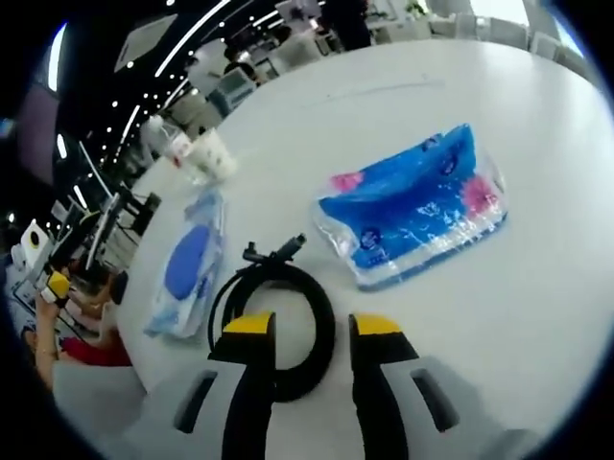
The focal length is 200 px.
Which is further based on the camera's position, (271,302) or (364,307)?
(271,302)

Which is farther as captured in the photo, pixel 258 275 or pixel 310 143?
pixel 310 143

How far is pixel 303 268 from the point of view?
158 millimetres

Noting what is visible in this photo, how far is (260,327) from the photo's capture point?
0.086m

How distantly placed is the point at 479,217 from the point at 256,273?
178 millimetres

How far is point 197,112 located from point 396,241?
205.60 inches

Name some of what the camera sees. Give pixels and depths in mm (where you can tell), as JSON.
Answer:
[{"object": "cable coil", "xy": [321, 307]}, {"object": "flat pack", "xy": [187, 264], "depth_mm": 213}, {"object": "tissue pack", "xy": [417, 207], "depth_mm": 132}]

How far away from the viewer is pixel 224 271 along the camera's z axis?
0.645 ft

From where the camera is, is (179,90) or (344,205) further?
(179,90)

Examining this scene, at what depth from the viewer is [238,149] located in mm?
386

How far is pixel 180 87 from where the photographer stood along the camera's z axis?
3276 millimetres

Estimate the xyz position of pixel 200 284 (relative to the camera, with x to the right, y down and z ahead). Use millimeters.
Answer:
(-116, 61, 183)

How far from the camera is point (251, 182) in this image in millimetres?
271

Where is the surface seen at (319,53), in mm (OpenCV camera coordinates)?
(97, -1959, 1684)

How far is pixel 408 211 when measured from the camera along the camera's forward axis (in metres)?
0.133

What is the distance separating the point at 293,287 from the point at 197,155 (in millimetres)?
259

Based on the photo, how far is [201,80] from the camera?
7.814 ft

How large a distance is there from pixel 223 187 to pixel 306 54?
7.574ft
